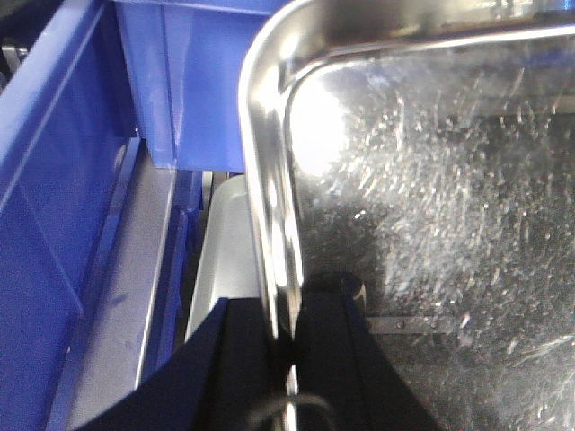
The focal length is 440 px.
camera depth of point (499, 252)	16.8 centimetres.
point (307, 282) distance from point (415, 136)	6.5 centimetres.
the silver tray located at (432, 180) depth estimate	16.3 centimetres.
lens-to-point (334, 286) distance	16.3 centimetres.
